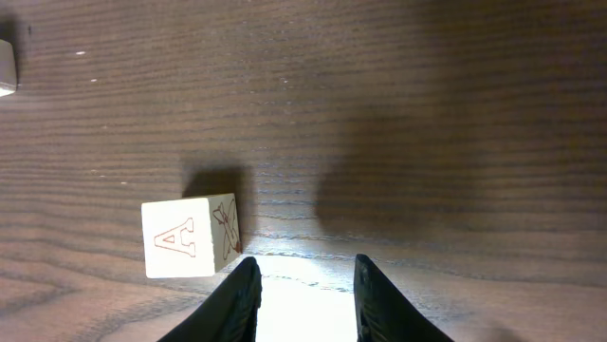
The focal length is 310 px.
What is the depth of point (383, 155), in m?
0.134
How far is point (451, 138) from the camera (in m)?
0.128
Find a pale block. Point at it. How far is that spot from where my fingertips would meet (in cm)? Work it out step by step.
Where the fingertips would meet: pixel (299, 282), depth ≈ 9.5 cm
Pale block: pixel (191, 224), depth ≈ 11.8 cm
Ahead = object depth - fingertip depth = 11.8 - 9.5 = 2.3 cm
Right of the fingertips ≈ -4.2 cm
Down from the fingertips ≈ -1.4 cm
Total distance = sqrt(ahead^2 + right^2 + down^2) = sqrt(2.3^2 + (-4.2)^2 + (-1.4)^2) = 5.0 cm
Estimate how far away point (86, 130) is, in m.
0.164
